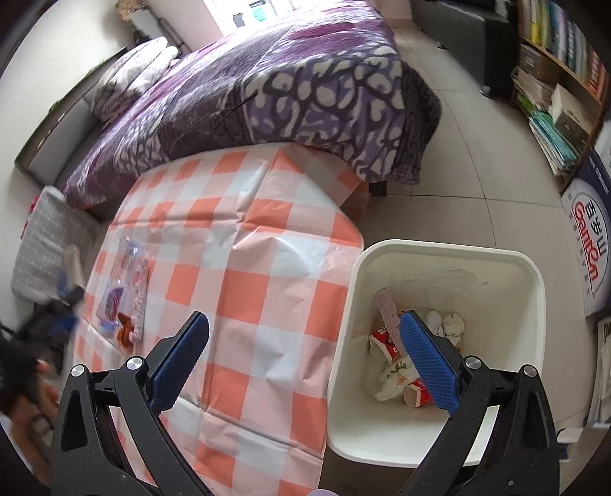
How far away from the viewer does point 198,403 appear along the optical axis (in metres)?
0.215

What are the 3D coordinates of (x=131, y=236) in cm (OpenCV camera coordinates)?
(-35.3, -2.6, 38.4)

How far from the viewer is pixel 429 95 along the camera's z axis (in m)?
0.300

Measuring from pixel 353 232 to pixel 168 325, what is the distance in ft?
0.919

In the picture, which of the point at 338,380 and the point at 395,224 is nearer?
the point at 338,380

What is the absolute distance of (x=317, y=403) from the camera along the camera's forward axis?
175 millimetres

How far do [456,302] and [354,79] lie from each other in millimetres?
389

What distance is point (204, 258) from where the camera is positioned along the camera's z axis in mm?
297

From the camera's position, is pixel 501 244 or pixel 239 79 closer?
pixel 239 79

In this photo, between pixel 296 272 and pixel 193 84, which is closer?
pixel 296 272

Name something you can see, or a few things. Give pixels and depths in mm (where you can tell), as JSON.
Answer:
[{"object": "white trash bin", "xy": [535, 289]}, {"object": "orange scrap", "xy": [125, 332], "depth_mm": 278}, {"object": "tablecloth", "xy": [248, 267], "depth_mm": 267}, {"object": "clear plastic bottle", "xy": [122, 282]}, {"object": "pale pink strip", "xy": [388, 309], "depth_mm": 333}]

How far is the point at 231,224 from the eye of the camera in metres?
0.299

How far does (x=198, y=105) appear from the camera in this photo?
1.276ft

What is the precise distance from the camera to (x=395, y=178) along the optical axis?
0.400 metres

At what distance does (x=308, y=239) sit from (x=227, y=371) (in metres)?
0.179

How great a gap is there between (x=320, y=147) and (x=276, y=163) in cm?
10.2

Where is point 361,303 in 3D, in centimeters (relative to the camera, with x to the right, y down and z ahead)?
(6.0, 5.8, 24.6)

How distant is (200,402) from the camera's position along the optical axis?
21.5 centimetres
